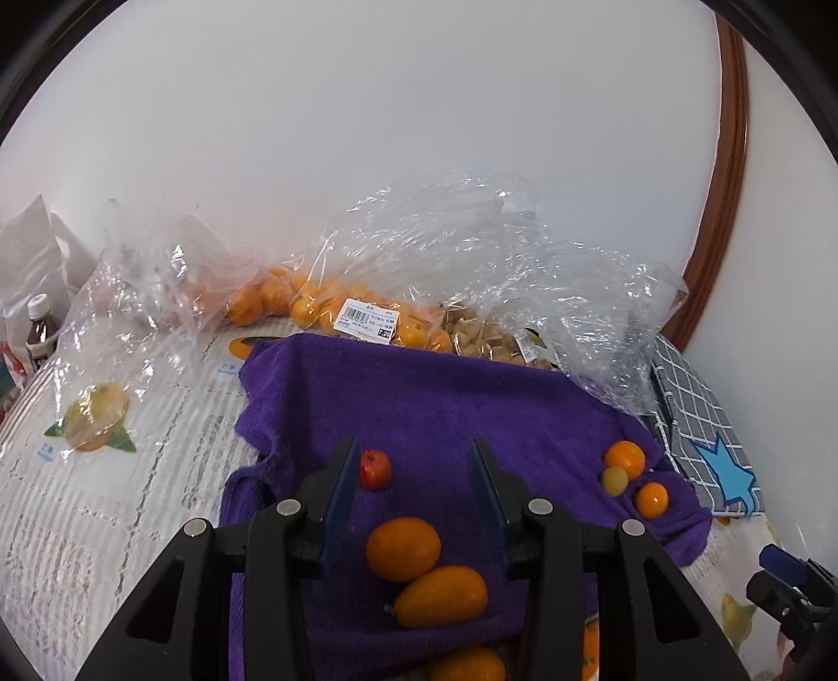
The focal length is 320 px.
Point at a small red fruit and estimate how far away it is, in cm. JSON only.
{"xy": [375, 469], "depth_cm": 17.1}
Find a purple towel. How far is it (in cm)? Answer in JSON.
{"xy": [419, 398], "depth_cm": 25.9}
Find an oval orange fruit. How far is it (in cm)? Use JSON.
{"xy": [441, 596], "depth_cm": 10.8}
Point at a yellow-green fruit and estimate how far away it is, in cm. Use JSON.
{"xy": [614, 480], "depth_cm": 21.0}
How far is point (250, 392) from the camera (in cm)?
20.5
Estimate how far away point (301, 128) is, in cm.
28.5
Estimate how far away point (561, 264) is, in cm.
32.1
